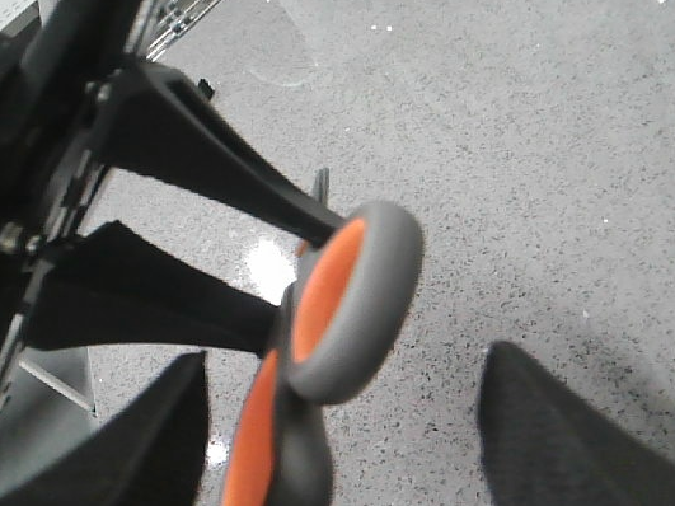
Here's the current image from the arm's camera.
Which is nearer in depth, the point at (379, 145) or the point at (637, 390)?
the point at (637, 390)

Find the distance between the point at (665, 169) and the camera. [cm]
38.4 centimetres

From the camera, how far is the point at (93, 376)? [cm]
58.1 centimetres

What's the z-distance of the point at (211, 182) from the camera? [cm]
16.5 centimetres

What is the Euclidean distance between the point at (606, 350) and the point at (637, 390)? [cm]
2.7 centimetres

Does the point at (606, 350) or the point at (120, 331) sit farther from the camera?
the point at (606, 350)

